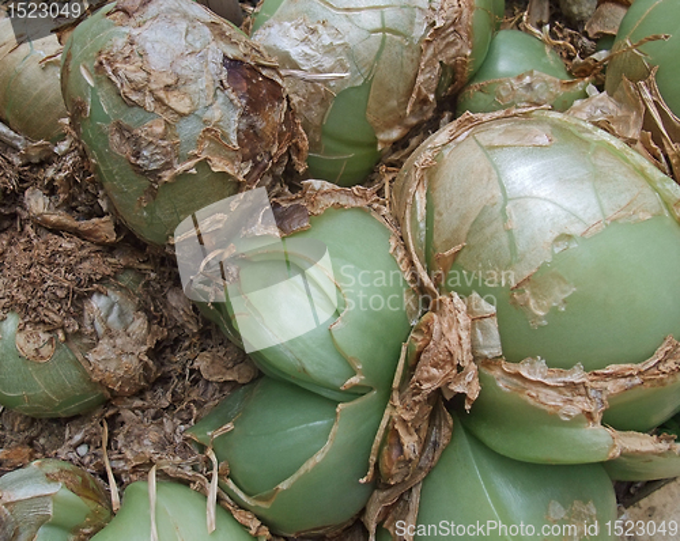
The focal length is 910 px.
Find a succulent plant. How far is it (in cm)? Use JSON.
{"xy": [303, 288], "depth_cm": 29.3}
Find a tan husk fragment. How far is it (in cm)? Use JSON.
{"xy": [67, 220], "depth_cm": 33.2}
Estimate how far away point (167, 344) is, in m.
0.349
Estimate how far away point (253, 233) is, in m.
0.303
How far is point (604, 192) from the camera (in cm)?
29.1
